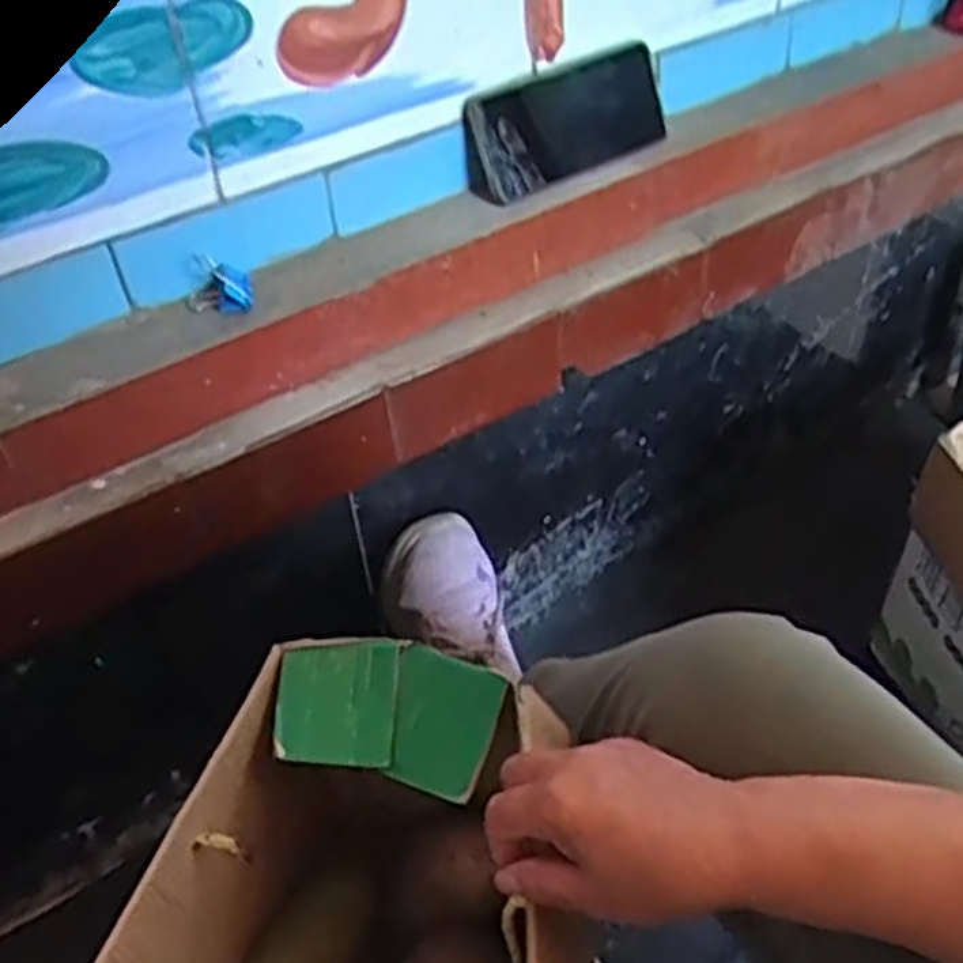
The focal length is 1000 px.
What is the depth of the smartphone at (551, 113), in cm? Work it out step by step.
Edge pixels: (465, 161), (658, 91)
Actual span across the view: about 14.9 cm
Span in pixels = sqrt((658 - 465)^2 + (161 - 91)^2) = 205 px
Distance = focal length * actual span / span in pixels = 1000 * 14.9 / 205 = 72.7 cm
